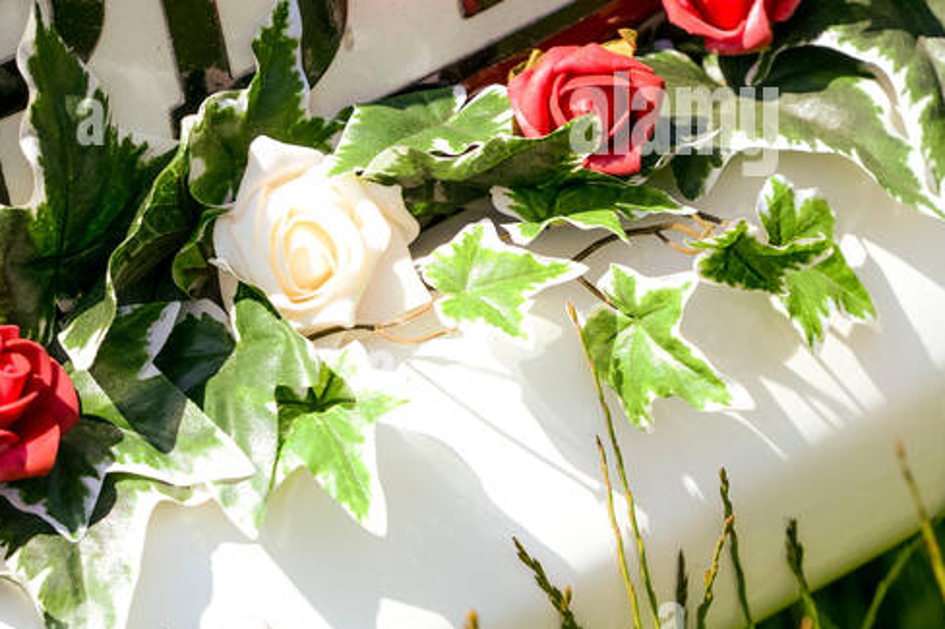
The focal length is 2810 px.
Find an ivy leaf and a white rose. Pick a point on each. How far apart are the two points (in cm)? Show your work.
Ivy leaf: at (59, 202), depth ≈ 72.9 cm
White rose: at (316, 242), depth ≈ 72.4 cm
Offset in the image plane ≈ 6.8 cm
Depth offset = 72.9 - 72.4 = 0.5 cm
Straight-line distance = √(offset in the image plane² + depth offset²) = √(6.8² + 0.5²) = 6.8 cm
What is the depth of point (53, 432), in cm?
70.8
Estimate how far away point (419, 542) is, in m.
0.71
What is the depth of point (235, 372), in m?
0.72
